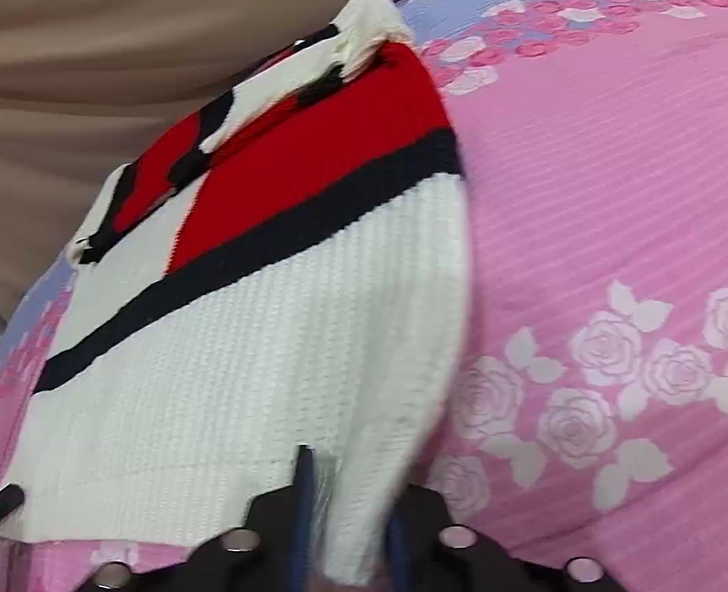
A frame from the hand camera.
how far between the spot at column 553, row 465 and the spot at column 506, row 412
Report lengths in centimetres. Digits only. 2
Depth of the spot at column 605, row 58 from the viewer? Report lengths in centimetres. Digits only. 20
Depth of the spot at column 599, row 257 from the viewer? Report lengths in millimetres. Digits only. 127
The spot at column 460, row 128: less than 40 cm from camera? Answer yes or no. yes
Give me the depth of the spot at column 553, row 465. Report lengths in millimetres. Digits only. 94
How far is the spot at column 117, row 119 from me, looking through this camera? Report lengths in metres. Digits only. 0.55
